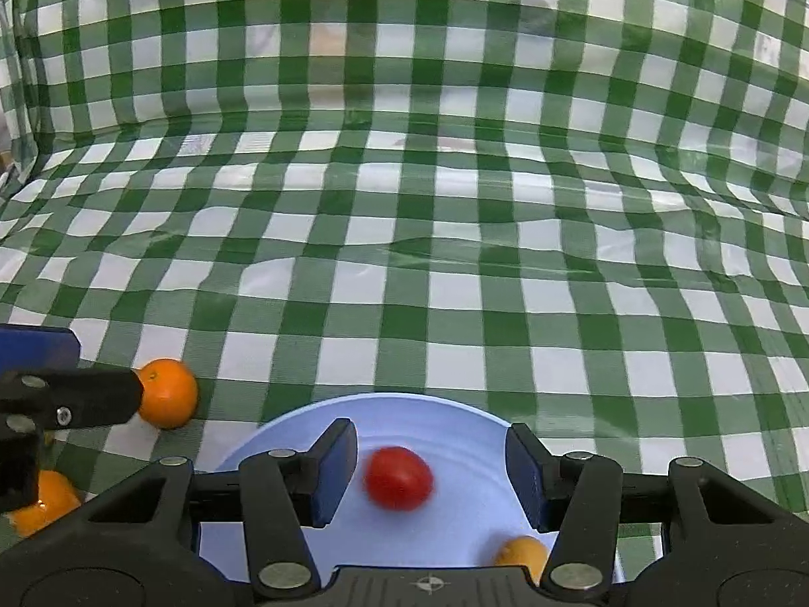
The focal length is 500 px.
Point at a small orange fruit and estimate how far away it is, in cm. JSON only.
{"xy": [522, 551], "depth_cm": 19.9}
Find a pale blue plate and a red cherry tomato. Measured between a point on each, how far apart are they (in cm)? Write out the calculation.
Pale blue plate: pixel (469, 416), depth ≈ 23.8 cm
Red cherry tomato: pixel (400, 478), depth ≈ 21.5 cm
Difference in the image plane ≈ 4.1 cm
Depth difference = 23.8 - 21.5 = 2.3 cm
Straight-line distance = √(difference in the image plane² + depth difference²) = √(4.1² + 2.3²) = 4.7 cm
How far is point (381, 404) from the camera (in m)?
0.240
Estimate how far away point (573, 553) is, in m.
0.063
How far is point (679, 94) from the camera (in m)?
0.409
